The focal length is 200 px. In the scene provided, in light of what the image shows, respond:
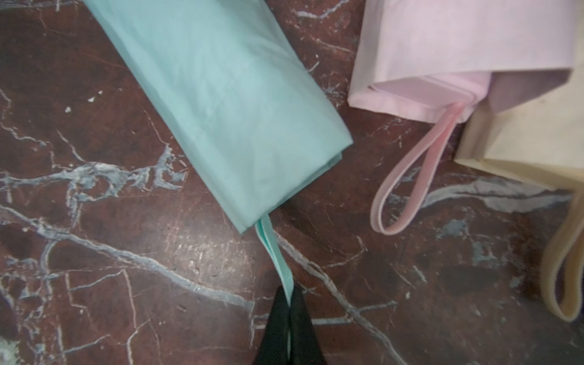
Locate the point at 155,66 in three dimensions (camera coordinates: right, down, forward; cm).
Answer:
(-5.2, -4.2, 8.1)

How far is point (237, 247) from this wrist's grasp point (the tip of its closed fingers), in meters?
0.037

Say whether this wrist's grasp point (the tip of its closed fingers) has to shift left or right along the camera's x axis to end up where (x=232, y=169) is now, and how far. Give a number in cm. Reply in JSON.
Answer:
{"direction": "left", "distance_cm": 2.1}

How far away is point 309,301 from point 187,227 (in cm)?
7.7

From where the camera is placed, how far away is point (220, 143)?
0.076 m

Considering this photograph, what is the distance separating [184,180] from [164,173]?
0.040ft

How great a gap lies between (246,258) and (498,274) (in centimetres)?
13.3

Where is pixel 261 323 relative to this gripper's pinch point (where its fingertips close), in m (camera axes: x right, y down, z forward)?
(-0.015, 0.022, 0.016)

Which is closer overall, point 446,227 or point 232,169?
point 232,169

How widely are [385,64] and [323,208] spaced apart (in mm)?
67

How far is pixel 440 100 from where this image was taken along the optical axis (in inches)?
3.81

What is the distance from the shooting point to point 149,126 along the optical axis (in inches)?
4.65

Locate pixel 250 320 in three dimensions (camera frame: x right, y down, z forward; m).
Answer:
(-0.020, 0.072, 0.112)

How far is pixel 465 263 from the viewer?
0.107 m

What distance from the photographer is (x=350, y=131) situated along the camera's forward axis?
0.112 meters

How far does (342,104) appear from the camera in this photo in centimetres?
11.3

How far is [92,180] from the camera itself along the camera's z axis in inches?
4.68

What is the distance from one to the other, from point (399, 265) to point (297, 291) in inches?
2.33

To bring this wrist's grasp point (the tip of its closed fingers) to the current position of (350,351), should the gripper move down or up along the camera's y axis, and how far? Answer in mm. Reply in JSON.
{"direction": "down", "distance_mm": 34}

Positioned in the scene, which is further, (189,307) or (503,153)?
(189,307)

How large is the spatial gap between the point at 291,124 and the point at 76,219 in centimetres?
13.9

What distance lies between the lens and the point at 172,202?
0.116 meters

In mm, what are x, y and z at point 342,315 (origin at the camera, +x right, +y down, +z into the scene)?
(30, 68, 110)

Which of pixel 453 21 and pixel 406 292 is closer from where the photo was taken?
pixel 453 21

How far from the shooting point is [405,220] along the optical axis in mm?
89
